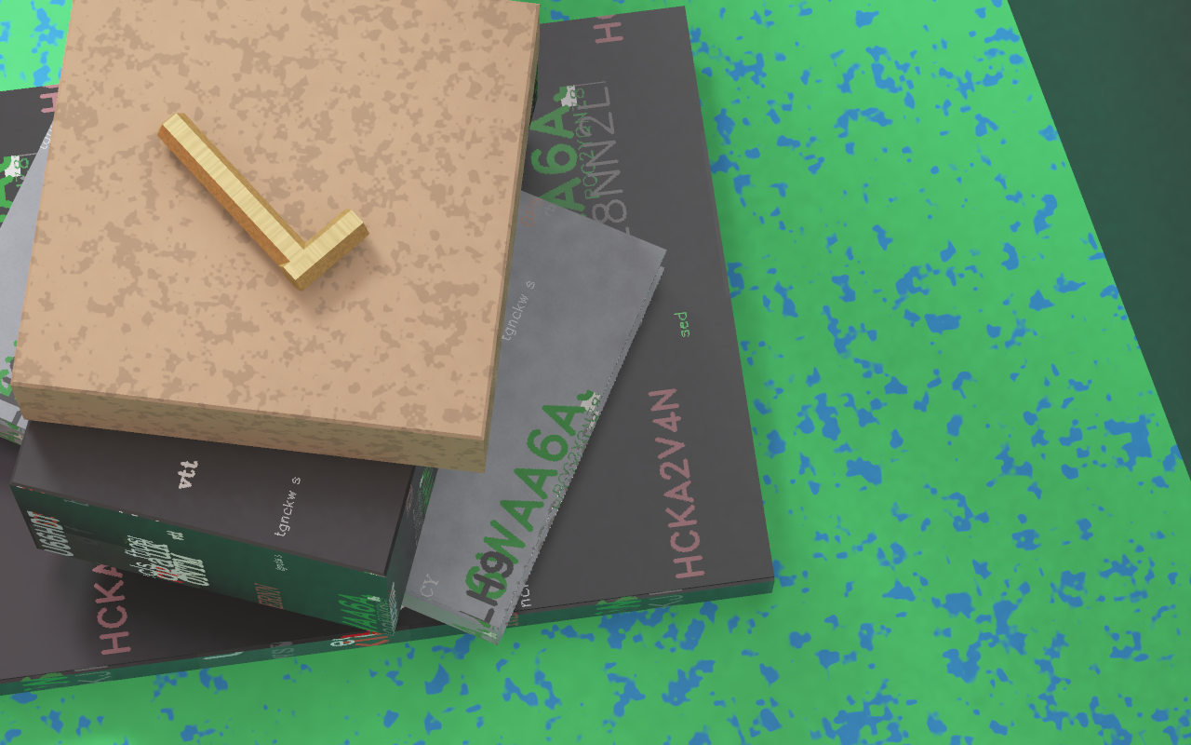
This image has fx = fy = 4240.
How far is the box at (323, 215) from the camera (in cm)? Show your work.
Real span: about 12.0 cm
Opposite edges: (43, 183), (513, 238)
Span in pixels = sqrt((513 - 43)^2 + (238 - 183)^2) = 473 px
Distance = focal length * real span / span in pixels = 4240 * 12.0 / 473 = 107.6 cm
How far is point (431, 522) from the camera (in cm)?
115.0
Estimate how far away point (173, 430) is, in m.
1.079
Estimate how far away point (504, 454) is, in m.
1.156
